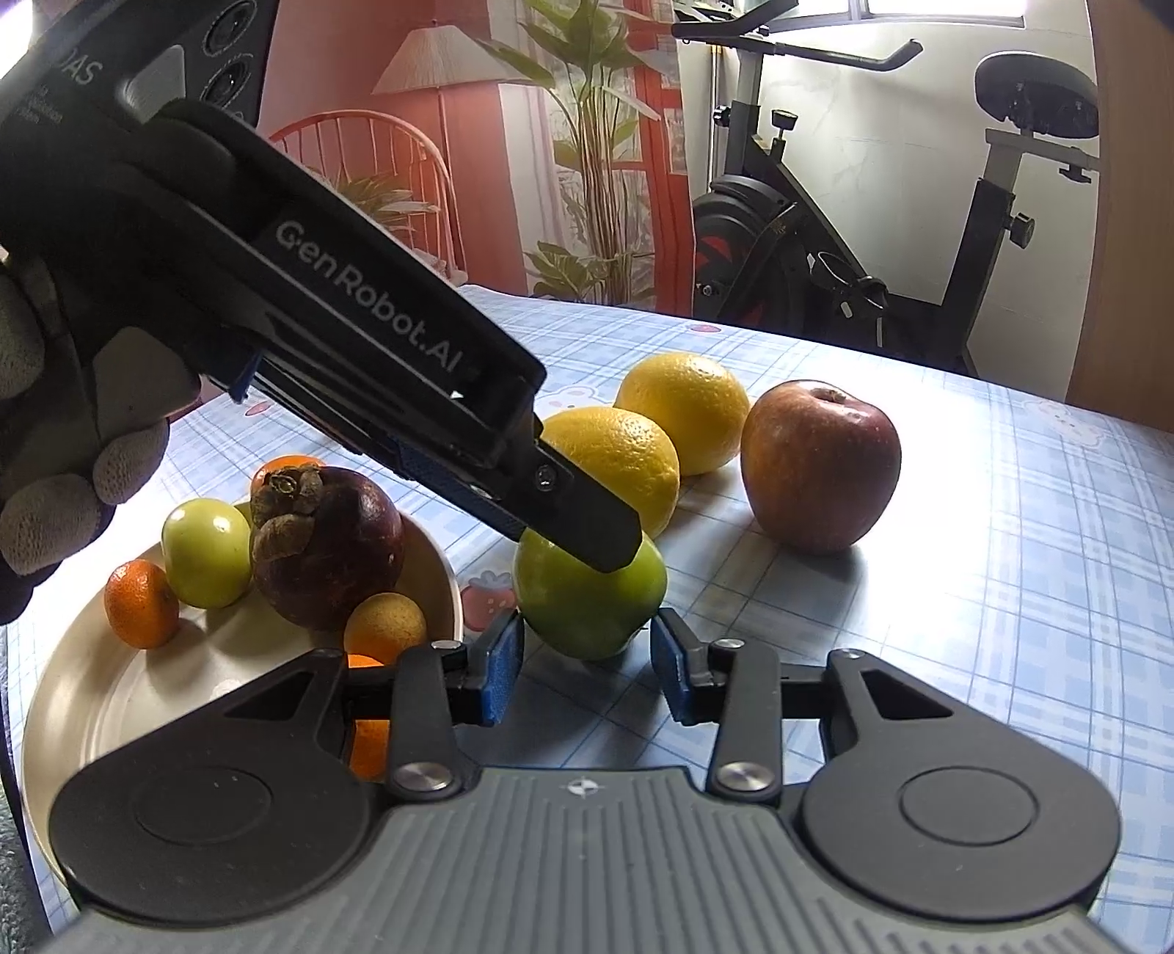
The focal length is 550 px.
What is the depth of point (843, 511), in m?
0.170
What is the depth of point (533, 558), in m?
0.138
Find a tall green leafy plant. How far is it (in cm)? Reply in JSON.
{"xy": [585, 34], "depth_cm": 76.9}
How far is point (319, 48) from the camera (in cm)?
60.3
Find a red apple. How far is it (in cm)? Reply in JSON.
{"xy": [821, 455], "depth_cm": 16.7}
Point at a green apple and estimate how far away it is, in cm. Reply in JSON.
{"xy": [580, 610], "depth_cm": 13.3}
